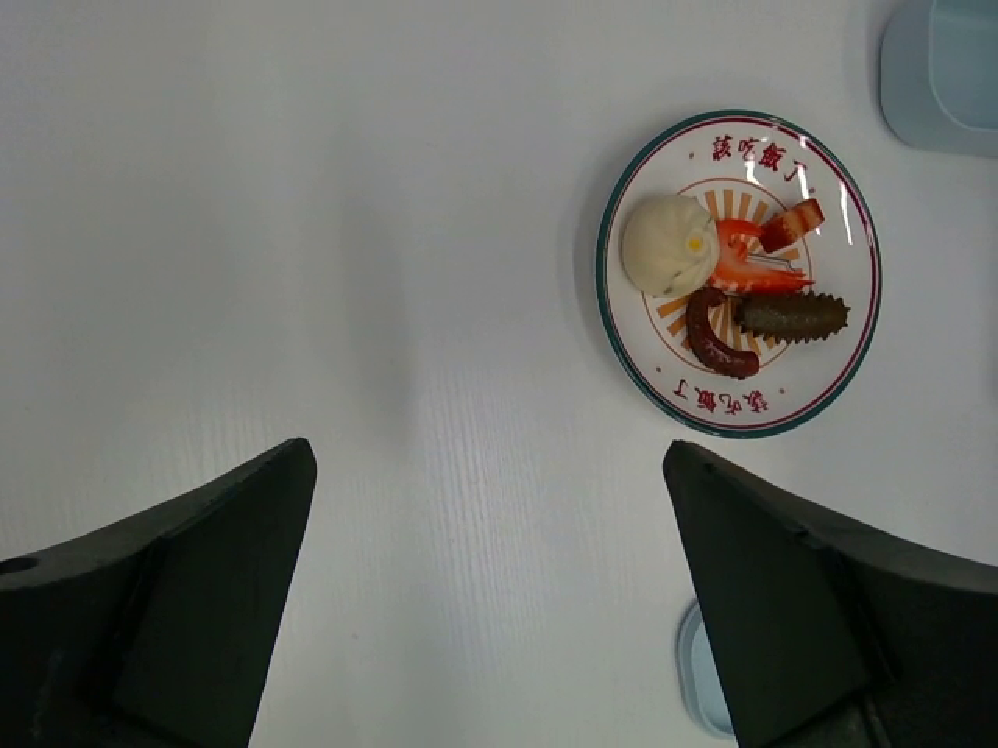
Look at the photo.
Trimming the image upward from its lower edge, which of the white bun at pixel (671,243) or the lid at pixel (696,677) is the first to be trimmed off?
Answer:
The lid
Where would you grab the lid at pixel (696,677), its right or left side, to pull it in toward the middle of the image?
Answer:
Left
If this image were split down the middle into two tiles, which tile would lack the white bun at pixel (671,243), right or left?
Answer:
Left
Discarding the one that sits lower in the picture, which of the white bun at pixel (671,243) or the lid at pixel (696,677) is kept?
Answer:
The white bun
Rotating the image by a full turn, which half holds the white bun at pixel (671,243), left or right?
Answer:
Right
